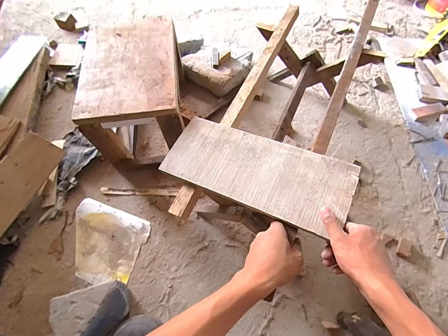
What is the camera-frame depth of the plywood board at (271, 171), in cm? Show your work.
Opposite edges: (169, 149), (349, 208)
Physical span parallel to the image plane ≈ 35.7 cm
Span in pixels = √((349 - 169)² + (208 - 149)²) = 189 px
Focal length ≈ 260 px
Depth = focal length · physical span / span in pixels = 260 · 35.7 / 189 = 49.1 cm
